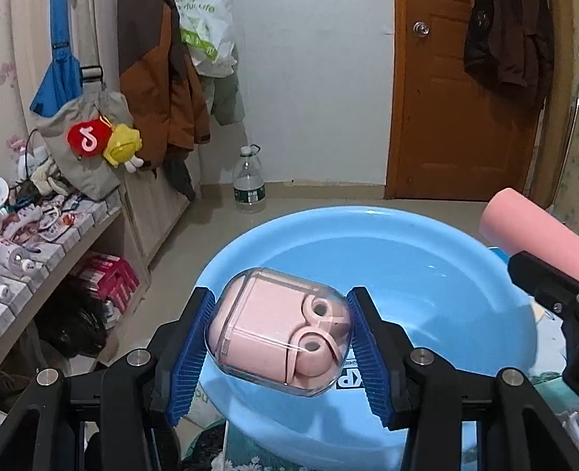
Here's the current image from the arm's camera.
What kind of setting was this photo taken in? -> A cluttered indoor room
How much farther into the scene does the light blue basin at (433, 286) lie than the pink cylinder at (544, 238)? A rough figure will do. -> about 17cm
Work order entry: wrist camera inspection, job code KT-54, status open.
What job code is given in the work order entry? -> The job code is KT-54.
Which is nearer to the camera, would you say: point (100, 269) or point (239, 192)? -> point (100, 269)
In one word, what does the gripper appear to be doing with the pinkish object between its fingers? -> Holding
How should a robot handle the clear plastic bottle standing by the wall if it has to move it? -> Grip it gently around the middle and keep it upright so the thin plastic isn't crushed.
